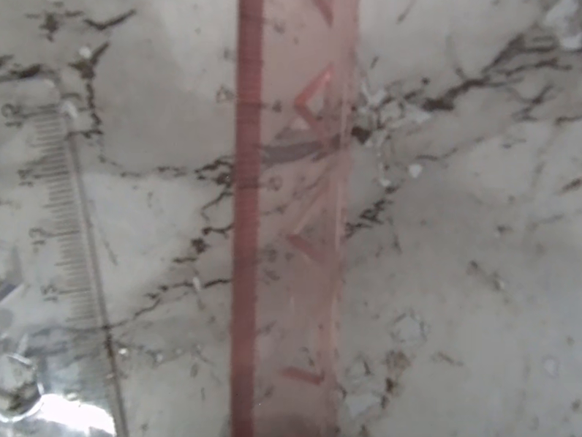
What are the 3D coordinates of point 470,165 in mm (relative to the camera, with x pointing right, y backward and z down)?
(32, -89, -9)

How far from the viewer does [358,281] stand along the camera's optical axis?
0.092 meters

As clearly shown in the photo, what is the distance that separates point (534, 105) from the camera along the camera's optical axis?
87 millimetres

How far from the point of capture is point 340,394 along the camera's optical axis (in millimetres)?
96

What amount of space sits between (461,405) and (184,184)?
0.066 metres

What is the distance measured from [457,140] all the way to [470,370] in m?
0.041

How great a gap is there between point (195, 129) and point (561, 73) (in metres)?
0.064

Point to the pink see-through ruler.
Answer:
(292, 146)

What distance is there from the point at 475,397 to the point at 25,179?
0.092 m

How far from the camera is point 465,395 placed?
9.7 cm

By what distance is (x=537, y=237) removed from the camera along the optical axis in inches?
3.61

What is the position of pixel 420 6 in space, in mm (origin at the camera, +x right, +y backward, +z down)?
(22, -83, -34)

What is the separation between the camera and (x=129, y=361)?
0.094m

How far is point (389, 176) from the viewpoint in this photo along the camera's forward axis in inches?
3.50

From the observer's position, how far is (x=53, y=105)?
0.084m
